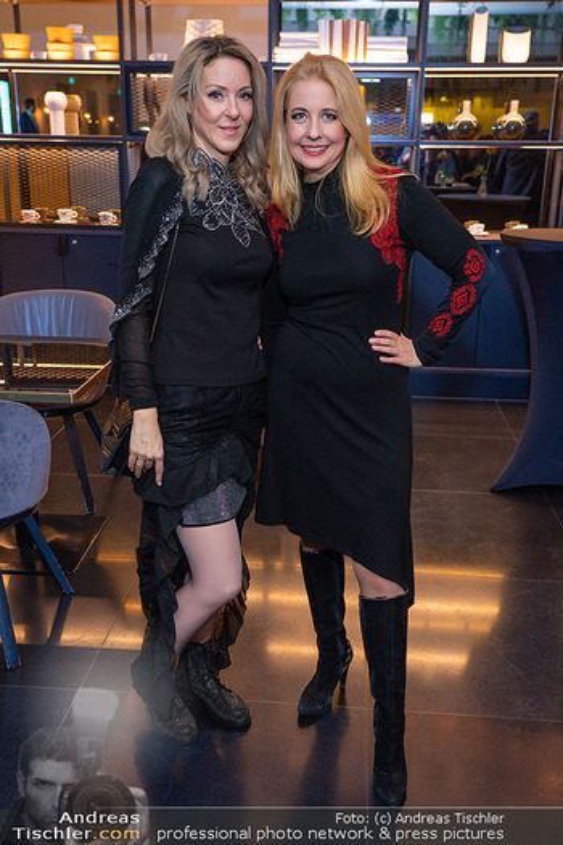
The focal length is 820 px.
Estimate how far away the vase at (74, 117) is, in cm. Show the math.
Edges: (74, 94), (72, 136)
Real size ≈ 27.1 cm
Size in the image = √((74 - 72)² + (136 - 94)²) = 42 px
Distance from the camera = focal length · real size / size in the image = 820 · 27.1 / 42 = 529.1 cm
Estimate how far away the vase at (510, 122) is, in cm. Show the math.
Edges: (510, 100), (510, 140)
Real size ≈ 23.9 cm
Size in the image = 140 - 100 = 40 px
Distance from the camera = focal length · real size / size in the image = 820 · 23.9 / 40 = 489.9 cm
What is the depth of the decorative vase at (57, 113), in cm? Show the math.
Edges: (55, 90), (55, 136)
Real size ≈ 28.3 cm
Size in the image = 136 - 90 = 46 px
Distance from the camera = focal length · real size / size in the image = 820 · 28.3 / 46 = 504.5 cm
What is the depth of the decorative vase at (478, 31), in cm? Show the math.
Edges: (480, 6), (475, 64)
Real size ≈ 33.2 cm
Size in the image = √((480 - 475)² + (64 - 6)²) = 58 px
Distance from the camera = focal length · real size / size in the image = 820 · 33.2 / 58 = 469.4 cm
